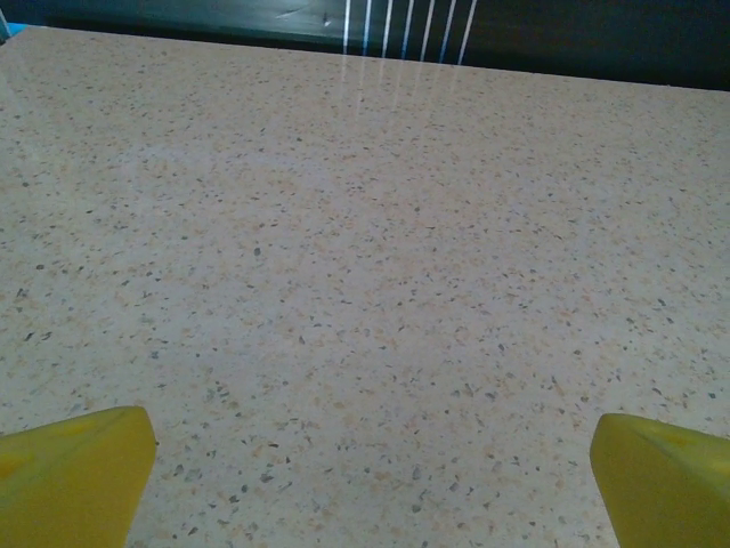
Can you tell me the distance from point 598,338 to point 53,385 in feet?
0.773

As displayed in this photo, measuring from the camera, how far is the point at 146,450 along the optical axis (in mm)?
92

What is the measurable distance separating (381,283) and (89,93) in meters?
0.258

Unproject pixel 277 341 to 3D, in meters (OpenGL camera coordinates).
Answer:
(-0.038, -0.030, -0.192)

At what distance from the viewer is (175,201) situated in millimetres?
244

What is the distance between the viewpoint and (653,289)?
0.236 m

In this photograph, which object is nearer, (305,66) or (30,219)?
(30,219)

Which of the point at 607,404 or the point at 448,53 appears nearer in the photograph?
the point at 607,404

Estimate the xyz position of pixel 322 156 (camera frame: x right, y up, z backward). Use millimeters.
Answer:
(-28, 75, -286)

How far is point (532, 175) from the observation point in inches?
11.66

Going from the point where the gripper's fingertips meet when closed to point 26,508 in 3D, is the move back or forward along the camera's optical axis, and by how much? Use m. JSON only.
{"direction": "back", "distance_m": 0.031}

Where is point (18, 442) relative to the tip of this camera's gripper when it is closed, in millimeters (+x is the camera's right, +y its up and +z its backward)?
(-60, 6, 19)

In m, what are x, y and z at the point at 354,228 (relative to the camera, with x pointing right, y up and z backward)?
(-0.006, 0.024, -0.244)

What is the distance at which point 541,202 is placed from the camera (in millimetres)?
277

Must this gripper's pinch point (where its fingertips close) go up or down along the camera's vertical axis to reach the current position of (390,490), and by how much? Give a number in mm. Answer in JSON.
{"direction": "down", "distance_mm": 42}

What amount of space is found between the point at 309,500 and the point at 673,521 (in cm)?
11.3

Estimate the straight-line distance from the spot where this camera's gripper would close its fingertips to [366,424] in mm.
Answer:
82

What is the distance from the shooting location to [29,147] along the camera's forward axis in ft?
0.863

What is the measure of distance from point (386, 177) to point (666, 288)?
169mm

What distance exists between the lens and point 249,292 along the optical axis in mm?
208

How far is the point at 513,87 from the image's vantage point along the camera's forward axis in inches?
15.13

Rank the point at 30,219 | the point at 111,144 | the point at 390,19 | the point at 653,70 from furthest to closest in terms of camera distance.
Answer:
the point at 653,70 > the point at 390,19 > the point at 111,144 > the point at 30,219

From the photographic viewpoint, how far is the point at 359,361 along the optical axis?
190 mm

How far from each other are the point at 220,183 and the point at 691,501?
0.819 feet

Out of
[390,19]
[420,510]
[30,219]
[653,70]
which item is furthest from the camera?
[653,70]

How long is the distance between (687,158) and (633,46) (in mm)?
158

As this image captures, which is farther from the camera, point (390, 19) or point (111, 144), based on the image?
point (390, 19)
